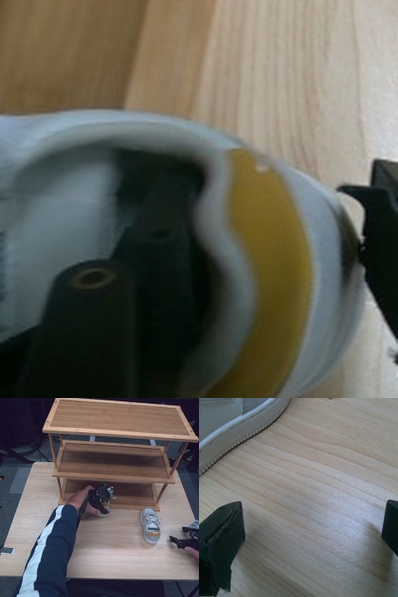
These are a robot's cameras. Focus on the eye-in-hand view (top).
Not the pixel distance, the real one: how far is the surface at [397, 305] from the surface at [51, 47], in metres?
Approx. 0.142 metres.
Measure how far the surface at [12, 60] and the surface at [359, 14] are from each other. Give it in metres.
Approx. 0.119 metres.
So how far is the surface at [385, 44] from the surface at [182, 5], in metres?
Approx. 0.069 metres.
